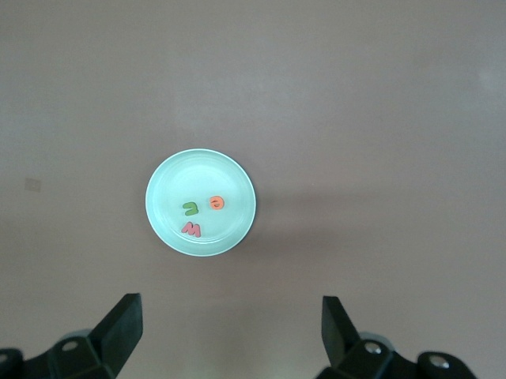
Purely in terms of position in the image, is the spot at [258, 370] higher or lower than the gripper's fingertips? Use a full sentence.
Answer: In the image, the spot at [258, 370] appears lower than the gripper's fingertips.
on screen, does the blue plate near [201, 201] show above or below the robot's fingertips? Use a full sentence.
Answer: In the 2D image, the blue plate near [201, 201] is above the robot's fingertips.
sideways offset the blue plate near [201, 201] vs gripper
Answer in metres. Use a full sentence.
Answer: For the fingers to line up with the blue plate, the hand should shift 0.085 metres left.
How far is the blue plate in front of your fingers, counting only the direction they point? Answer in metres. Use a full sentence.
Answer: In the gripper's forward direction, the gap from the tips to the blue plate measures 0.409 metres.
